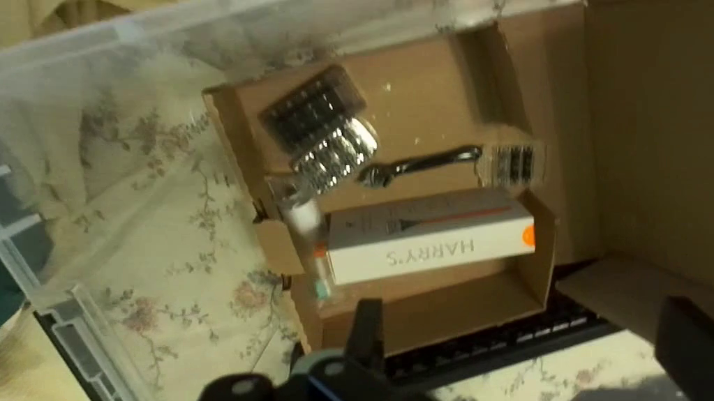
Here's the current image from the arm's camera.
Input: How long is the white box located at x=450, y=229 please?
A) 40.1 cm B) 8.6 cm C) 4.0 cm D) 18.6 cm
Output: D) 18.6 cm
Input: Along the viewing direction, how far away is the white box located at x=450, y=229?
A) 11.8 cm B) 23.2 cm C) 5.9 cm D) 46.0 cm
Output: D) 46.0 cm
